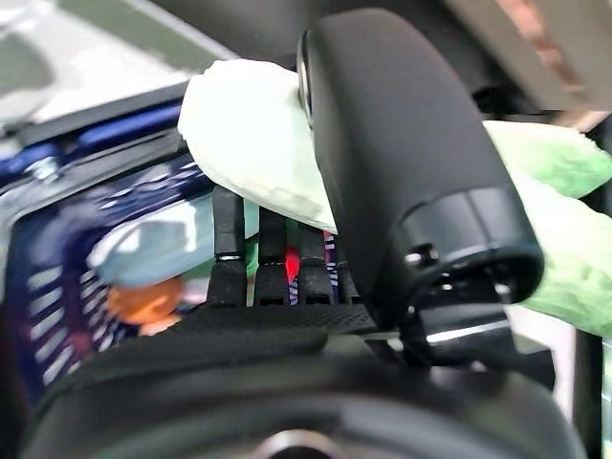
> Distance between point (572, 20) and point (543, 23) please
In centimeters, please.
2.4 cm
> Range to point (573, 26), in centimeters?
24.4 cm
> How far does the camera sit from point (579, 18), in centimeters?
23.4 cm
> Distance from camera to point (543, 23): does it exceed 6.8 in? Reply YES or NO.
YES
